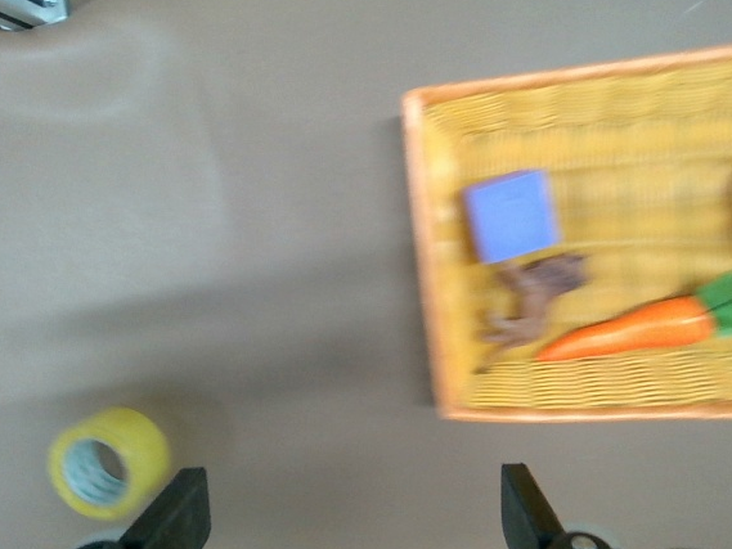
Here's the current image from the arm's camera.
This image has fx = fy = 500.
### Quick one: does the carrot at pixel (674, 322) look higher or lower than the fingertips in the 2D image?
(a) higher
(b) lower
a

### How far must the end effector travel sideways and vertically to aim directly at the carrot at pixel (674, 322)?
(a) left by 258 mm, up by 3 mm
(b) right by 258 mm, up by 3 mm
b

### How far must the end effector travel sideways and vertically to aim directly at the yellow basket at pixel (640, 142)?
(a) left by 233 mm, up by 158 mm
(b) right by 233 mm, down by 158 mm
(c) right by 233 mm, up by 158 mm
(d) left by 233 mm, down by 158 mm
c

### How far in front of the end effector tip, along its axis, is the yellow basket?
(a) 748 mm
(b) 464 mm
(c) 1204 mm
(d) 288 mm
d

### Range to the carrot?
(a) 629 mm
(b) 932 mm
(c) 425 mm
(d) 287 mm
c

